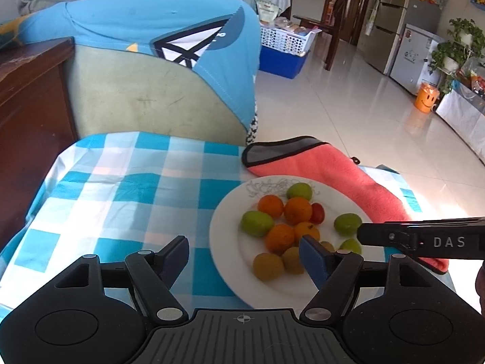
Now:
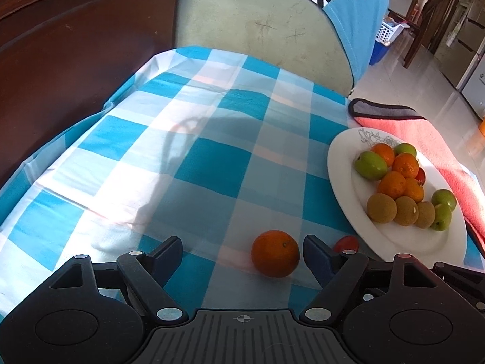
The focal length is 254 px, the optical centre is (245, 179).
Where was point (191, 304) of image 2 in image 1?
out of view
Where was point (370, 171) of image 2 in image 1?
[255, 229]
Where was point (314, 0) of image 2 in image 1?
[183, 63]
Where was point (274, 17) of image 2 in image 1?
[151, 90]
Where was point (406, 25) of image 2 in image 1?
[318, 30]
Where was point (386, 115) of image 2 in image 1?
[282, 153]
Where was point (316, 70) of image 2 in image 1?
[205, 128]
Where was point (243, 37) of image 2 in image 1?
[131, 115]
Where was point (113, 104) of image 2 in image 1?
[32, 217]
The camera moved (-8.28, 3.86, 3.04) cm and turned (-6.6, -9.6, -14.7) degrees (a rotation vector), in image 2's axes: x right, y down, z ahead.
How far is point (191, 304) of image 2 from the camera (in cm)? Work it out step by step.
Same point in image 1: out of view, so can't triangulate
Depth by eye: about 14.8 cm
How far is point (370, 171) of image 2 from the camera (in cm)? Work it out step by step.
Same point in image 1: (255, 229)
Lens distortion: too large to triangulate
Depth by eye: about 23.5 cm
